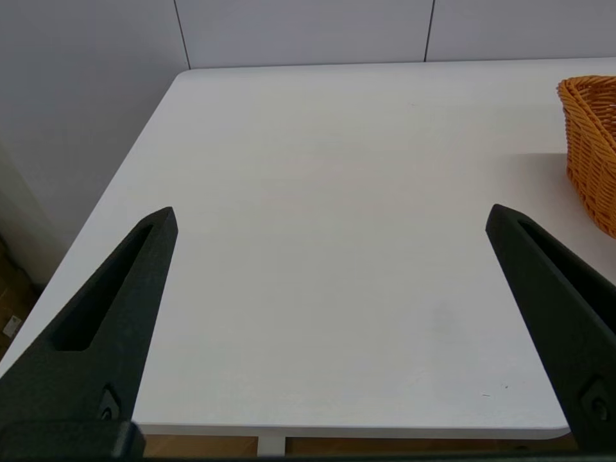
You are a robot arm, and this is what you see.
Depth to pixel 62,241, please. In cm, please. 102.6 cm, roughly.
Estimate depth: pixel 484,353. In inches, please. 11.9 in.
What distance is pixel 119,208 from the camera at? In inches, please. Estimated at 17.3 in.
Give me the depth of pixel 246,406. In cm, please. I'd say 27.8 cm.
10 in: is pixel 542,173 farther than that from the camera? yes
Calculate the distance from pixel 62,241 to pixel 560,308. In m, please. Best guess: 1.151 m.
